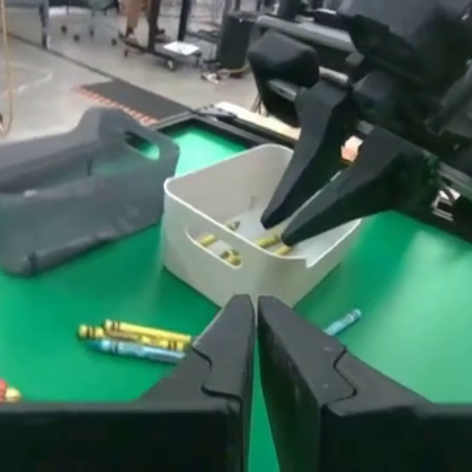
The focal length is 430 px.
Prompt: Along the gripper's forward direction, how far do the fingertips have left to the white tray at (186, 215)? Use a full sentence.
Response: In the gripper's forward direction, the gap from the tips to the white tray at (186, 215) measures 231 millimetres.

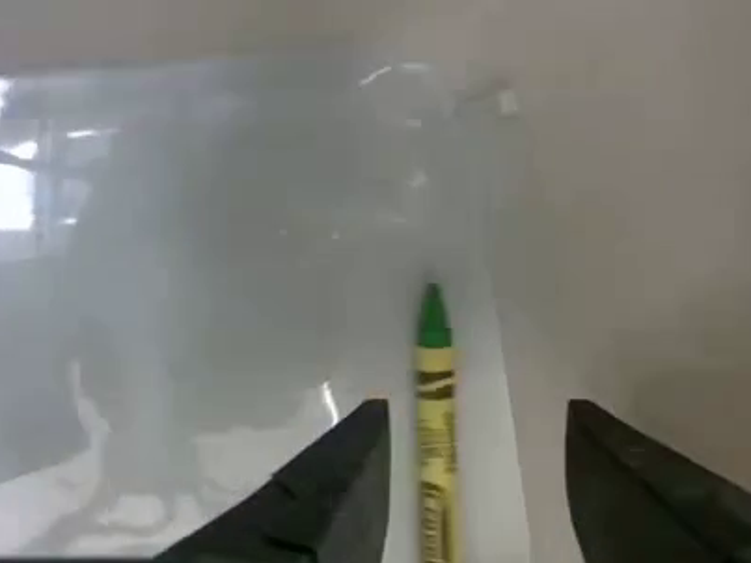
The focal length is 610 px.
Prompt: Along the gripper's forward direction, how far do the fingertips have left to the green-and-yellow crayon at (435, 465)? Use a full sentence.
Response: In the gripper's forward direction, the gap from the tips to the green-and-yellow crayon at (435, 465) measures 19 millimetres.

